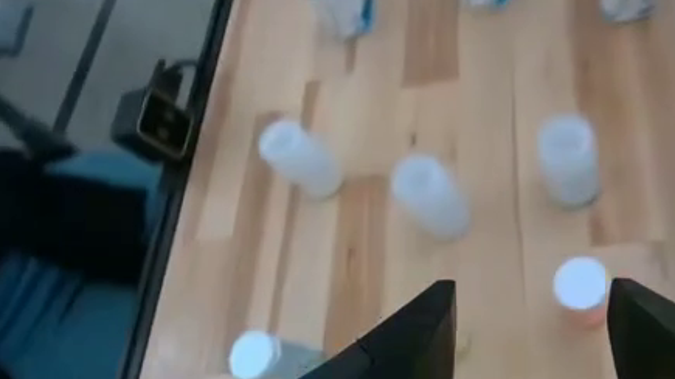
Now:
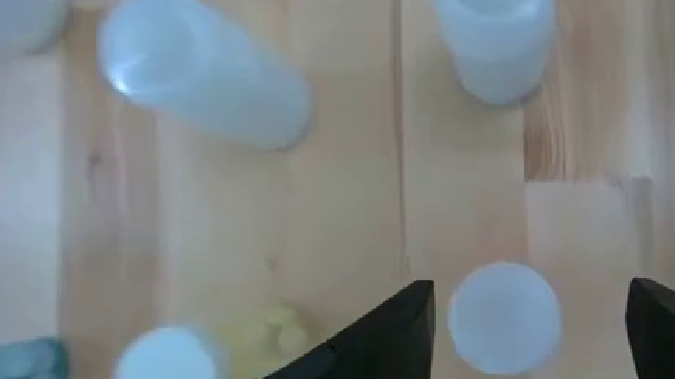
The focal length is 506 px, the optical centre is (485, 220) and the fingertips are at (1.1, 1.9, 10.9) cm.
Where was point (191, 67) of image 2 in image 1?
[427, 193]
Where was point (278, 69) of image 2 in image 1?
[455, 196]
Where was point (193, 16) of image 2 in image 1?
[433, 166]
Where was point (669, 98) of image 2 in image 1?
[670, 196]
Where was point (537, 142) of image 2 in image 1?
[597, 225]
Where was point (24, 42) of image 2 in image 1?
[326, 192]
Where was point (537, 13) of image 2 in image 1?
[586, 154]
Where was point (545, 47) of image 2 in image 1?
[593, 171]
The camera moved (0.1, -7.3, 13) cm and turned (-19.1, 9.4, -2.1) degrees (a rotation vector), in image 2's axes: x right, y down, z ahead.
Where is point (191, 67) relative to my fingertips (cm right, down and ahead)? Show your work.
Same point in image 1: (427, 193)
Lens distortion: small
Without the rotation = (427, 193) rotated by (19.1, -9.4, 2.1) degrees = (336, 5)
Shift in x = 336 - 191 = 145 px
Pixels from centre = 336 - 485 = -149 px
Depth = (focal length * move right - pixels from centre * move ahead) / shift = (506 * 0.1 - (-149) * 13) / 145 = (50.6 - (-1937)) / 145 = 1987.6 / 145 = 13.7 cm
Right of the camera ~ -8.1 cm
Down from the camera ~ -4.2 cm
From the fingertips = (right, down, depth) - fingertips = (-8.1, -4.2, 13.7) - (1.1, 1.9, 10.9) = (-9.2, -6.1, 2.8) cm
Between the fingers? no
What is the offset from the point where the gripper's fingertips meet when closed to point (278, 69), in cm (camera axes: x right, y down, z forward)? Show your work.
Same point in image 1: (455, 196)
Lens distortion: small
Without the rotation = (455, 196) rotated by (19.1, -9.4, 2.1) degrees = (368, 11)
Shift in x = 368 - 278 = 90 px
Pixels from centre = 368 - 485 = -117 px
Depth = (focal length * move right - pixels from centre * move ahead) / shift = (506 * 0.1 - (-117) * 13) / 90 = (50.6 - (-1521)) / 90 = 1571.6 / 90 = 17.5 cm
Right of the camera = (x - centre x) * depth / focal length = (278 - 485) * 17.5 / 506 = -7.2 cm
Down from the camera = (y - centre y) * depth / focal length = (69 - 220) * 17.5 / 506 = -5.2 cm
From the fingertips = (right, down, depth) - fingertips = (-7.2, -5.2, 17.5) - (1.1, 1.9, 10.9) = (-8.3, -7.1, 6.6) cm
Between the fingers? no
